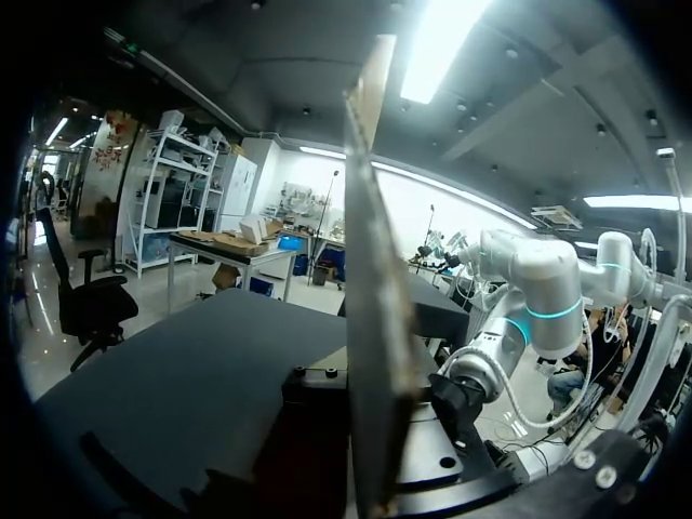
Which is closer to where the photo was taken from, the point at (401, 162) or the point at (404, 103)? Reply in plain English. The point at (404, 103) is closest.
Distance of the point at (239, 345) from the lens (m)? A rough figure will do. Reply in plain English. It's 0.4 m away.
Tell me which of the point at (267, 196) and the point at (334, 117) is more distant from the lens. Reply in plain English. Farther: the point at (267, 196)
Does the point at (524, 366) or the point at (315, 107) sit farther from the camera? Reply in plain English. It would be the point at (315, 107).
